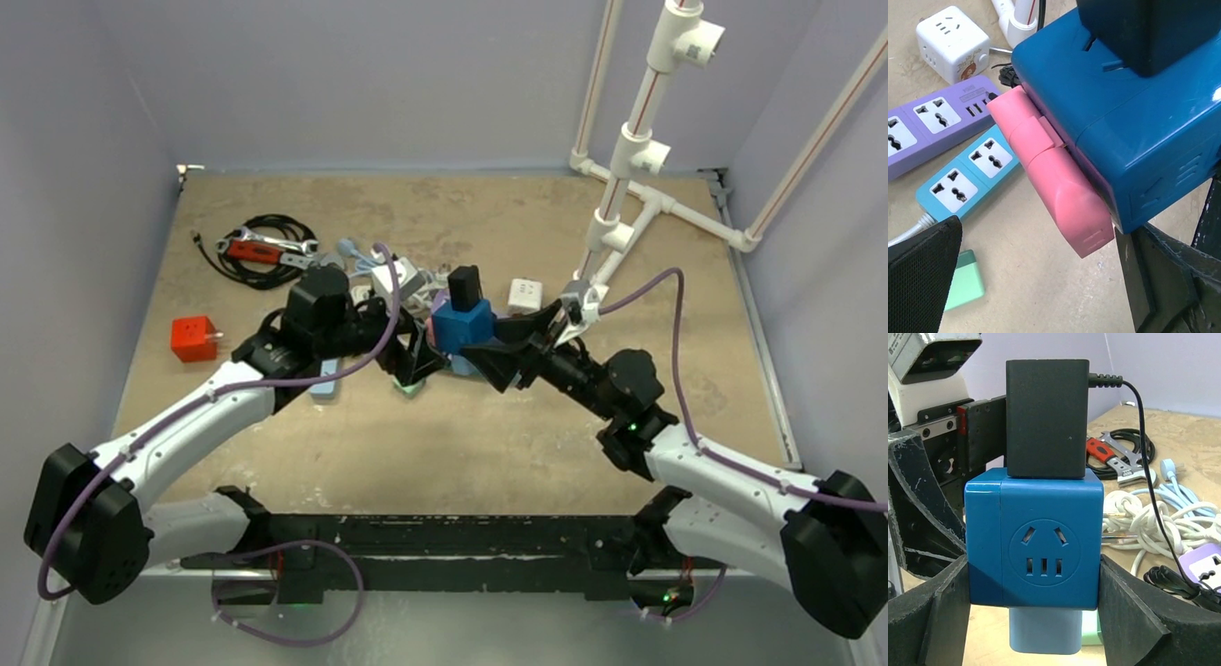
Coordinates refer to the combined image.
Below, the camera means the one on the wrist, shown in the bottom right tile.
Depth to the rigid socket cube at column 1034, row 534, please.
124 millimetres
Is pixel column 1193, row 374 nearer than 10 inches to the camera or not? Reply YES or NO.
NO
